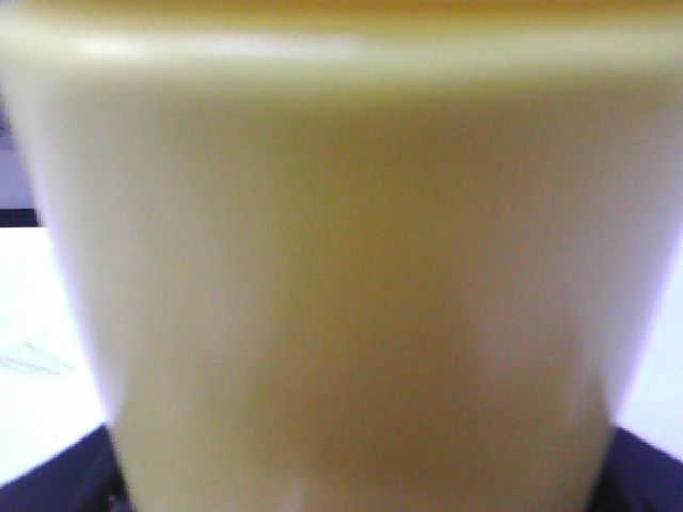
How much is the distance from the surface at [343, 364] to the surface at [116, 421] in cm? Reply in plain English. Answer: Approximately 4.7 cm.
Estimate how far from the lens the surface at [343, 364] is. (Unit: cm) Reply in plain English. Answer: Close to 6.3 cm.
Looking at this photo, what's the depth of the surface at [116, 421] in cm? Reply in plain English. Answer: I'd estimate 8.8 cm.
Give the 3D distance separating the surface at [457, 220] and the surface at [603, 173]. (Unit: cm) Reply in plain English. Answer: Just about 2.6 cm.
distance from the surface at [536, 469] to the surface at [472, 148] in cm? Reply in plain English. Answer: ~5.0 cm
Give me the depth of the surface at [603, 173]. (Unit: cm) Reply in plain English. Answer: Its depth is about 7.3 cm.
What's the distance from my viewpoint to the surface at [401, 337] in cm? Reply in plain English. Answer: Around 6.3 cm.
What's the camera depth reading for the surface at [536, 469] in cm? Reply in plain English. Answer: It's about 8.0 cm away.
